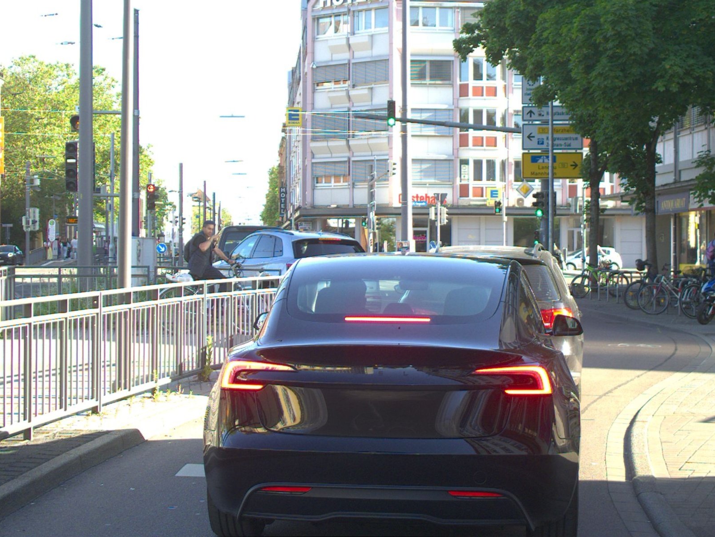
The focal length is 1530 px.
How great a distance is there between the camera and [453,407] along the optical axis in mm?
6847

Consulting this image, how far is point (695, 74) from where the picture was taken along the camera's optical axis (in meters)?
27.3

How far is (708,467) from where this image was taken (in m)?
10.3

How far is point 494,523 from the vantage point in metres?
6.77

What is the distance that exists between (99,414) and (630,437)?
414 centimetres

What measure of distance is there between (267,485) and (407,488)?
25.3 inches

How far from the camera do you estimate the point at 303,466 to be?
687cm

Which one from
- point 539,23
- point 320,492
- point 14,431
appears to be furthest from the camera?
point 539,23

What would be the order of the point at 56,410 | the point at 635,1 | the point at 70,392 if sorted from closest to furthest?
the point at 70,392 → the point at 56,410 → the point at 635,1

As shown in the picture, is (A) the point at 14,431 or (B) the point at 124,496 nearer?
(B) the point at 124,496

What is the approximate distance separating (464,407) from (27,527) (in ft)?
8.68

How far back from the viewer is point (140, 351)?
40.6 ft

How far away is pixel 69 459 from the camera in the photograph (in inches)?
379

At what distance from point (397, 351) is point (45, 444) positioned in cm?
423

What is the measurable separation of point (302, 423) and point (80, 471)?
3.01 metres

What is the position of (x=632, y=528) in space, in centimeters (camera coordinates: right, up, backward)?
(152, -142, -849)

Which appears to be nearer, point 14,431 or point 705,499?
point 705,499

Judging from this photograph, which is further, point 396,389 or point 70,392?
point 70,392

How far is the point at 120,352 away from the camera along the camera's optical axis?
12.0 m

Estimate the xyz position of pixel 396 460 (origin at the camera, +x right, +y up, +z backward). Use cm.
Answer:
(18, -85, -686)

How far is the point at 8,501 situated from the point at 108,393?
3.47m

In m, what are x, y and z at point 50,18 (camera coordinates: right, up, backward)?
(-5.98, 4.85, -29.77)

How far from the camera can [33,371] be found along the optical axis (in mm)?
10210
